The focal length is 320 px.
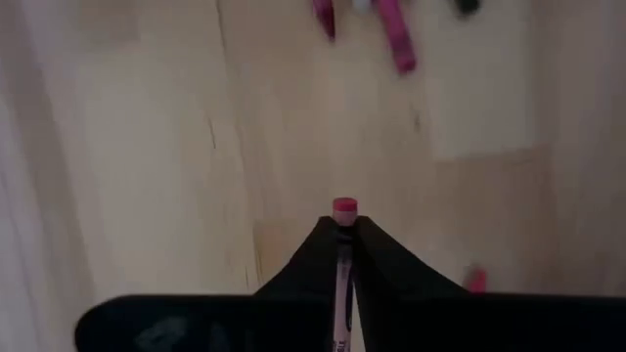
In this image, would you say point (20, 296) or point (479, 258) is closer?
point (479, 258)

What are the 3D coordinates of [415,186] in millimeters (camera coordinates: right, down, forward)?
(45, 3, 142)

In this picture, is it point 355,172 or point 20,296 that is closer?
point 355,172

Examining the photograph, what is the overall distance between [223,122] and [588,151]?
15.9 centimetres

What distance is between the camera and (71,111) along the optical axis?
173mm

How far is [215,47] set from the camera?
152 mm

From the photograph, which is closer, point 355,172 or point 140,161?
point 355,172

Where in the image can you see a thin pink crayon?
(342, 245)

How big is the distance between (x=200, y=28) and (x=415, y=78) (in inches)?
4.10

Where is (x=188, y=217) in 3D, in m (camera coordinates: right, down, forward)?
(-0.067, 0.020, 0.167)

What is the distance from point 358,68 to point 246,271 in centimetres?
11.3

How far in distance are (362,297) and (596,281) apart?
0.116 metres

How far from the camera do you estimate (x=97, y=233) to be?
0.591 feet

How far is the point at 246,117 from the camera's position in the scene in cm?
15.3

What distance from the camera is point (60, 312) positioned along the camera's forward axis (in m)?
0.194

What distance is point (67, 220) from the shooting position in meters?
0.184

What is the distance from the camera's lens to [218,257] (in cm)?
16.6

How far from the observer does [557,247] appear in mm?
133
